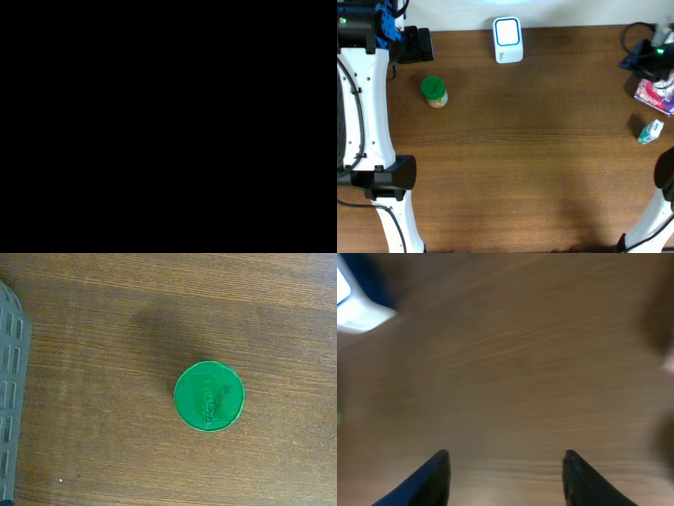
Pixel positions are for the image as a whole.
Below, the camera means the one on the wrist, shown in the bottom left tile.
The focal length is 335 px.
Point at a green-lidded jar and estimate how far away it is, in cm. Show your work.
Position in the image: (209, 395)
Endpoints: (184, 421), (234, 371)
Apparent span = √((234 - 184)² + (421 - 371)²) = 71 px
Actual span ≈ 6.6 cm
Distance from the camera = focal length × actual span / apparent span = 335 × 6.6 / 71 = 31.1 cm
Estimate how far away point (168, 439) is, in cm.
39.4
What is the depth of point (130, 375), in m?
0.40
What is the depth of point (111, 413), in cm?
39.7
